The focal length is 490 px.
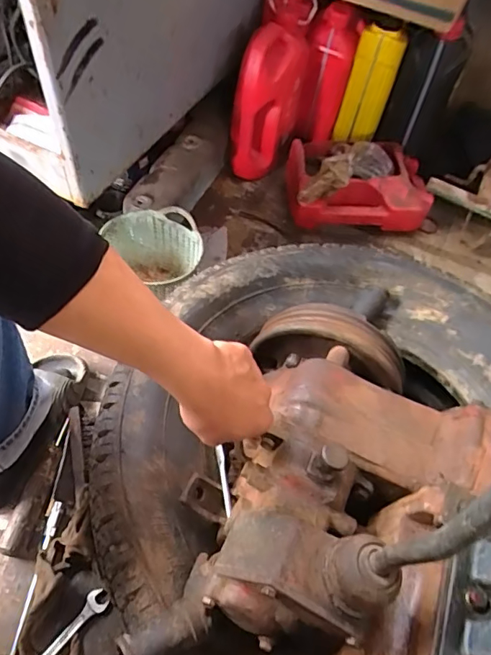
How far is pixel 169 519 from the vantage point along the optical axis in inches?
21.97

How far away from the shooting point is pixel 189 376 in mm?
388

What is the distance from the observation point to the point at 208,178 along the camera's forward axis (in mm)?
1084

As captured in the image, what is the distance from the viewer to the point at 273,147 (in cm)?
110.1

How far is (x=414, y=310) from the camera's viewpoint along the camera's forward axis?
76.6 centimetres

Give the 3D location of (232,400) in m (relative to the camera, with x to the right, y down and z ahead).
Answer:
(-0.012, 0.063, 0.415)

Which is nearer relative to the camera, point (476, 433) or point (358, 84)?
point (476, 433)

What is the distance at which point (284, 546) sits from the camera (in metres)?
0.408

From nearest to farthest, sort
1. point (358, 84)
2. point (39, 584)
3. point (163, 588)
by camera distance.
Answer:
point (163, 588), point (39, 584), point (358, 84)

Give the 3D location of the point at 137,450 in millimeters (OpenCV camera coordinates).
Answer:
(-132, 152, 584)

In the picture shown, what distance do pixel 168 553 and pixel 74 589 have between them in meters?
0.216

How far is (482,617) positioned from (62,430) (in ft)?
2.027

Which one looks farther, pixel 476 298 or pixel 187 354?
pixel 476 298

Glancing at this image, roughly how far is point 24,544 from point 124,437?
0.796 feet

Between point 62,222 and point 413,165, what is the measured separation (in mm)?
914

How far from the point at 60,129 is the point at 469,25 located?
2.248ft

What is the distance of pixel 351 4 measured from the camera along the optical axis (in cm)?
91.2

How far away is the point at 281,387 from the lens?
1.938 ft

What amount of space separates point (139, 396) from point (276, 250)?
330 mm

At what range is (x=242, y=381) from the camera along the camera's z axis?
433 millimetres

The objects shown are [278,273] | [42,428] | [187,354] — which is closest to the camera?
[187,354]

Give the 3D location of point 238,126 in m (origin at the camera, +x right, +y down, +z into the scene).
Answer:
(-0.018, -0.417, 1.080)

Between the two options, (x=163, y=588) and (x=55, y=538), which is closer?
(x=163, y=588)
